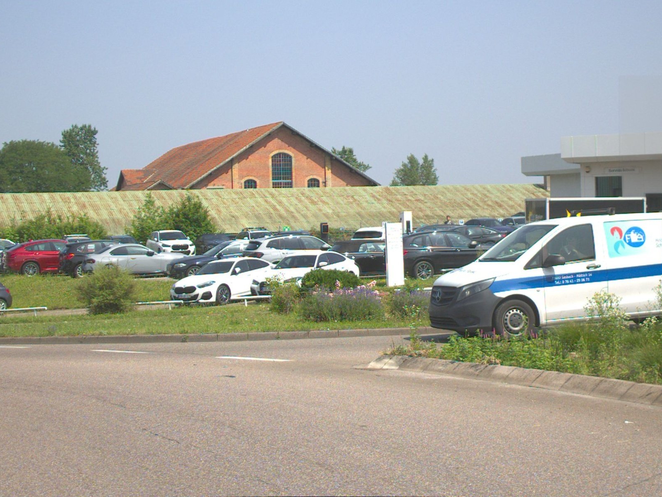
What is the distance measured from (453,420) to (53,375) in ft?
20.3

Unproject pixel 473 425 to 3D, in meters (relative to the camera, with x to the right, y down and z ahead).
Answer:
(1.18, 1.45, 11.76)

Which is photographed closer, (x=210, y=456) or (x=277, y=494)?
(x=277, y=494)

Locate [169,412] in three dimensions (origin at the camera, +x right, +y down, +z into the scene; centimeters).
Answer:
(-145, 147, 1276)

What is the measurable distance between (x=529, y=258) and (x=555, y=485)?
1252 cm

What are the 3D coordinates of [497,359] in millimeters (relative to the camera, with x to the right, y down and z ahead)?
(1881, 1246, 16033)

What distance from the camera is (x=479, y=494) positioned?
27.8ft

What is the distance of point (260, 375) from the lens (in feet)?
53.7

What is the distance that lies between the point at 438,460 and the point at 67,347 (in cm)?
1304

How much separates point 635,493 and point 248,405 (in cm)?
529

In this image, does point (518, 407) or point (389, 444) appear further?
point (518, 407)

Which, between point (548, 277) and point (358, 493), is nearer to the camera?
point (358, 493)

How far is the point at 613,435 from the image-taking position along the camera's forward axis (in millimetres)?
11181

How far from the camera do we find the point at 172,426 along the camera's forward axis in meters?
11.7

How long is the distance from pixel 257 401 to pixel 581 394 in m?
3.29

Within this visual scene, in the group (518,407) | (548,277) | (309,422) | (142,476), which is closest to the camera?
(142,476)

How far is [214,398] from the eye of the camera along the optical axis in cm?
1395

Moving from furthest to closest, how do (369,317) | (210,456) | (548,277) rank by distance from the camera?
(369,317)
(548,277)
(210,456)

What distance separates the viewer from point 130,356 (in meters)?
19.7

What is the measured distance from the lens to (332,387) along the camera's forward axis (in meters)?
15.0

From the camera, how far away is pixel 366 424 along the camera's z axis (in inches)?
467

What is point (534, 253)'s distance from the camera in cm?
2129

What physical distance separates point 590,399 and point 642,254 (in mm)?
8625
